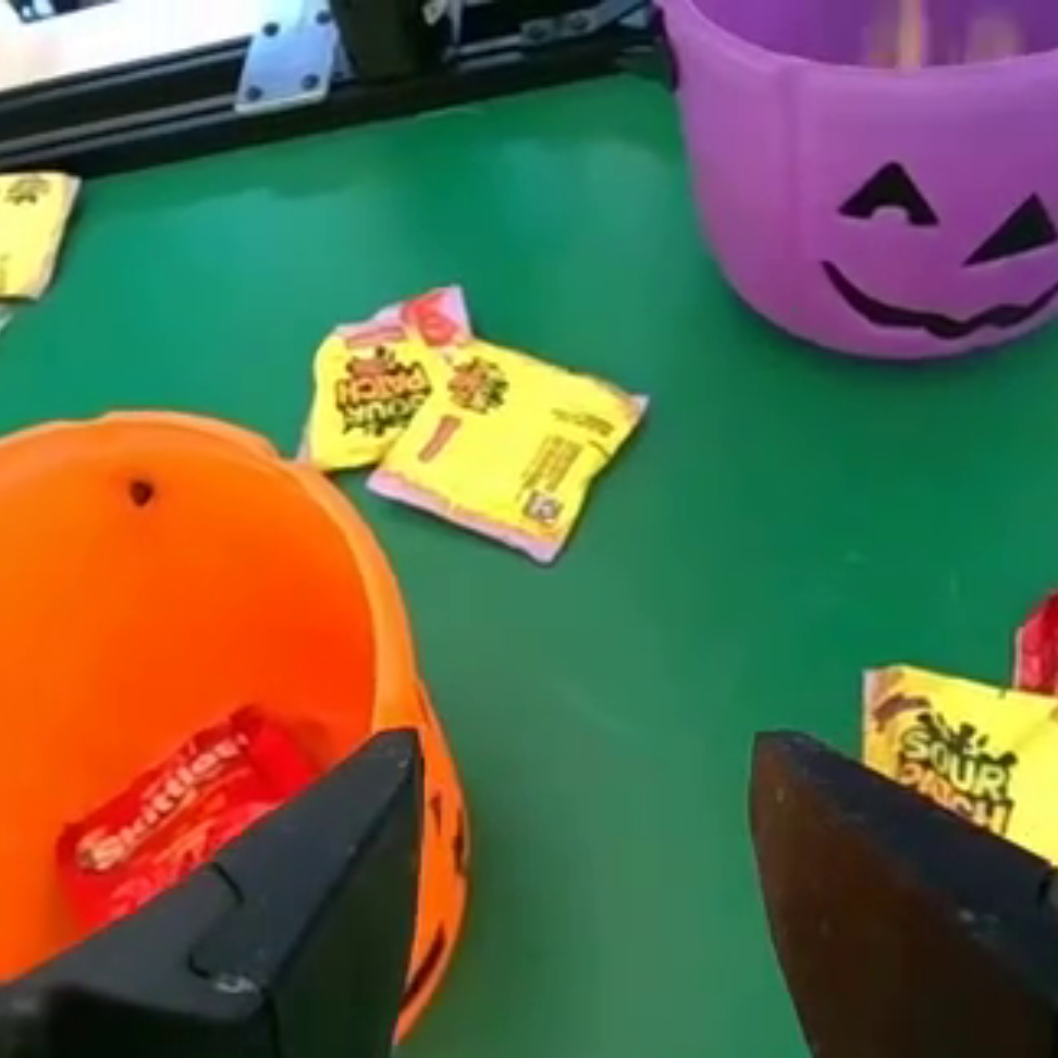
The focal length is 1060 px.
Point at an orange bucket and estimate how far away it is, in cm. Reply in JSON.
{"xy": [119, 582], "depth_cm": 31.5}
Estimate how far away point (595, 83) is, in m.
0.505
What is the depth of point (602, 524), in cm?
38.1
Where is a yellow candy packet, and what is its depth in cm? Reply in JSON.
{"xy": [1007, 752], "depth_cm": 29.6}
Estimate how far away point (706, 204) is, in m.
0.371
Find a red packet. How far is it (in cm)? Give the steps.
Location: (142, 844)
Edges: (70, 893), (286, 735)
Apparent size = sqrt((286 - 70)**2 + (893 - 735)**2) = 268 px
Actual size ~ 8.4 cm
Depth = focal length * actual size / apparent size = 1060 * 8.4 / 268 = 33.2 cm
